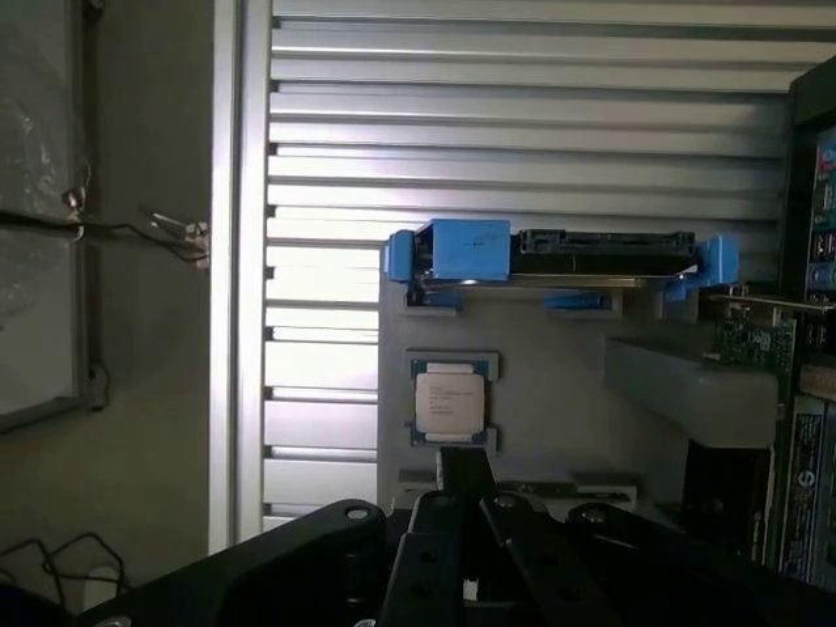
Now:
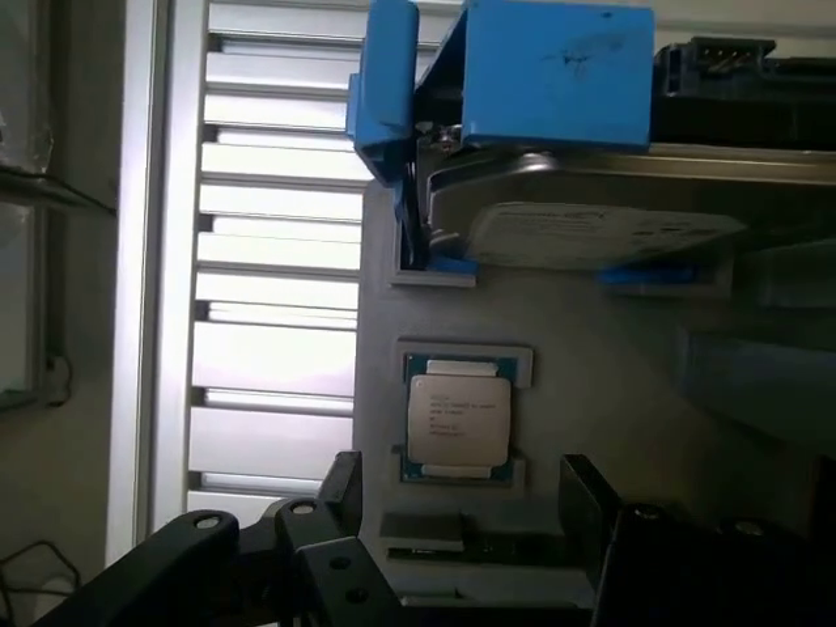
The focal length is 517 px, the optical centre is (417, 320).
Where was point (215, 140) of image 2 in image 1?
[275, 215]
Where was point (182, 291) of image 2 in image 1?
[256, 320]
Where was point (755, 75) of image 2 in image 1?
[557, 244]
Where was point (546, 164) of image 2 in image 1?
[472, 281]
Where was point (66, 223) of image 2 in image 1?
[100, 245]
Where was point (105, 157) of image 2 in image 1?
[134, 185]
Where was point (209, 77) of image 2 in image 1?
[271, 172]
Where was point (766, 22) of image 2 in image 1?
[653, 124]
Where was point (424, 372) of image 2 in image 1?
[425, 371]
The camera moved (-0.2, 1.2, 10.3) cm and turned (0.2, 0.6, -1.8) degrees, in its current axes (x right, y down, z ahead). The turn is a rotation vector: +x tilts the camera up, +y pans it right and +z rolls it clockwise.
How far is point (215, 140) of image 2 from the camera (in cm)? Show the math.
Same point in image 1: (275, 215)
Lens distortion: small
Corrected for the turn = (275, 215) rotated by (-0.2, -0.6, 1.8) degrees = (273, 212)
Shift in y = 212 - 140 = 72 px
Pixels from centre = 212 - 320 = -108 px
Depth = (focal length × move down - pixels from centre × move ahead) / shift = (517 × 1.2 - (-108) × 10.3) / 72 = (620.4 - (-1112.4)) / 72 = 1732.8 / 72 = 24.1 cm
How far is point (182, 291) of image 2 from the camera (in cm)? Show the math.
Same point in image 1: (256, 320)
Lens distortion: small
Corrected for the turn = (256, 320) rotated by (-0.2, -0.6, 1.8) degrees = (250, 317)
Shift in x = 250 - 182 = 68 px
Pixels from centre = 250 - 417 = -167 px
Depth = (focal length × move right - pixels from centre × move ahead) / shift = (517 × (-0.2) - (-167) × 10.3) / 68 = (-103.4 - (-1720.1)) / 68 = 1616.7 / 68 = 23.8 cm
